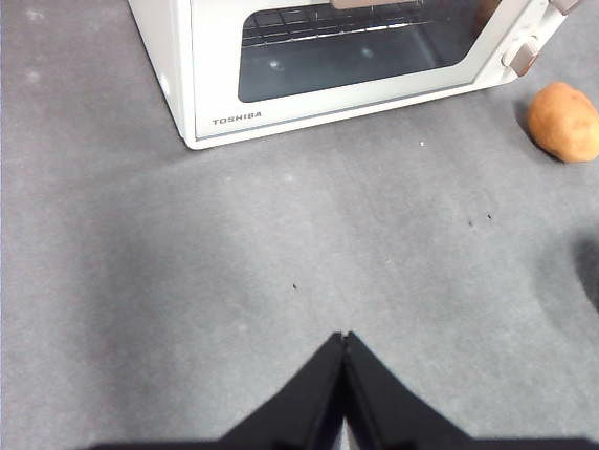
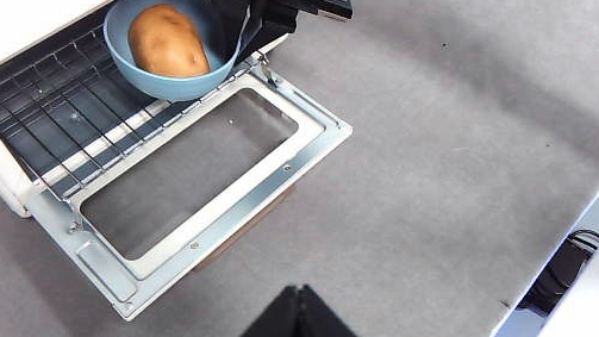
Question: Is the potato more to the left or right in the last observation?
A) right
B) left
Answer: B

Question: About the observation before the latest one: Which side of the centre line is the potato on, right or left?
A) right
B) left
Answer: A

